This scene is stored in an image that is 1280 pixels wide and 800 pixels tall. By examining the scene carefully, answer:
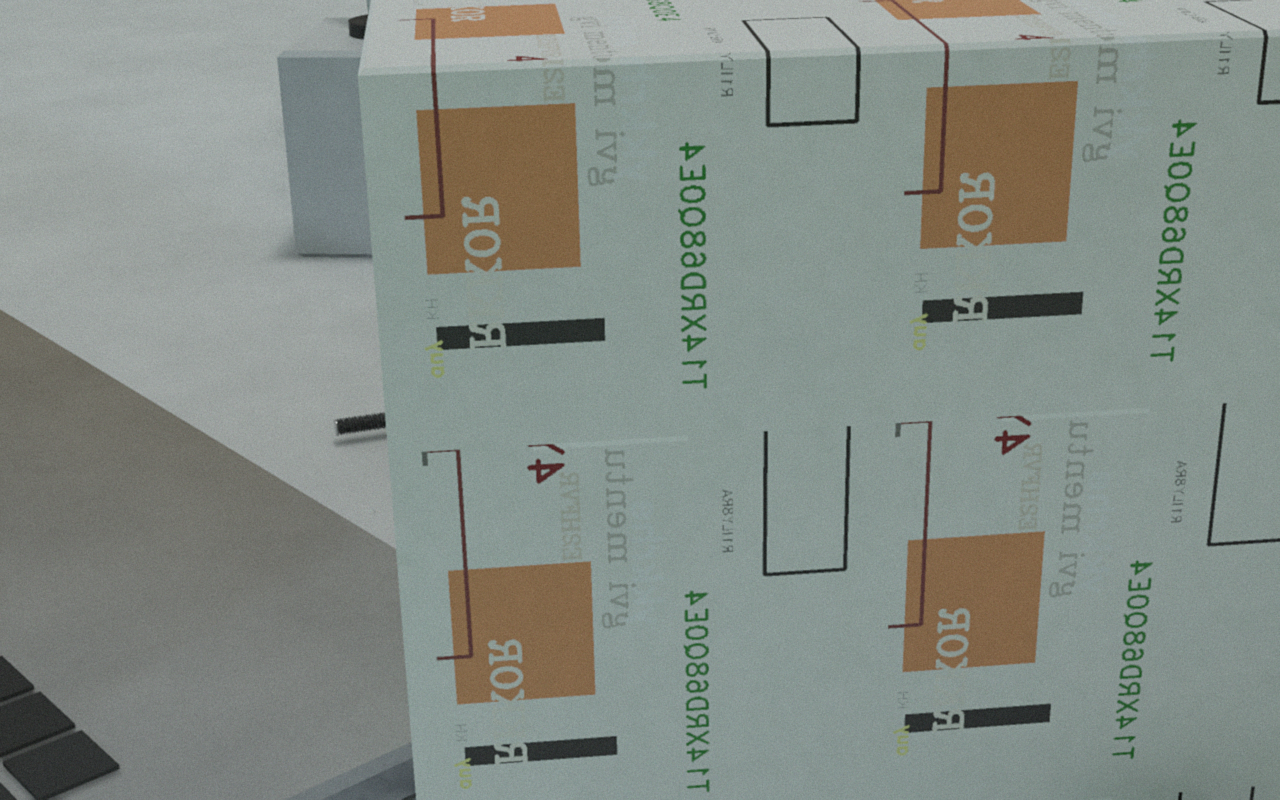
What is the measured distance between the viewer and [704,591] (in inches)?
10.68

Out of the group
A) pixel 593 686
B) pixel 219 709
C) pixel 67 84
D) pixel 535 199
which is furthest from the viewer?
pixel 67 84

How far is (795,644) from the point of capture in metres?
0.276

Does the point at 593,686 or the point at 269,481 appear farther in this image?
the point at 269,481

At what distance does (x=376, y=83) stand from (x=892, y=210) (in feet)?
0.236

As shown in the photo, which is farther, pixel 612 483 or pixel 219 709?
pixel 219 709

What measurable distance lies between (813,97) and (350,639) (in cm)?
18.9

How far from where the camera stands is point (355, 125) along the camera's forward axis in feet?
2.101

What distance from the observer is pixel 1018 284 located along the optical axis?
0.845ft

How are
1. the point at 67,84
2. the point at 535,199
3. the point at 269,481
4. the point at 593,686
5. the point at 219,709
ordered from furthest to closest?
the point at 67,84 > the point at 269,481 > the point at 219,709 > the point at 593,686 > the point at 535,199

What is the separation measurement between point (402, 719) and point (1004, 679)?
0.423 ft

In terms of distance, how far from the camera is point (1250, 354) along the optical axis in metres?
0.265

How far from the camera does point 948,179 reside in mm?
250

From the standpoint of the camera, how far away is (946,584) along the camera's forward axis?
0.275m

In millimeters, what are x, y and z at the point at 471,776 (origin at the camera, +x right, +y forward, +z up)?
(-26, 280, -58)

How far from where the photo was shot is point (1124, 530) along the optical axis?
10.81 inches

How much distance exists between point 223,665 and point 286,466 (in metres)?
0.125

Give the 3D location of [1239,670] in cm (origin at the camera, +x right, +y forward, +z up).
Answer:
(9.4, 28.7, -4.2)

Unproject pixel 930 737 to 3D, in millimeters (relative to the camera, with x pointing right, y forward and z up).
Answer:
(45, 285, -53)

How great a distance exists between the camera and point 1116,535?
0.275m

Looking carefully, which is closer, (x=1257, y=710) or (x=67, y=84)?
(x=1257, y=710)

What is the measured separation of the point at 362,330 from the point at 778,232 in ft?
1.176

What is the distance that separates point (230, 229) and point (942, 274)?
0.485 metres
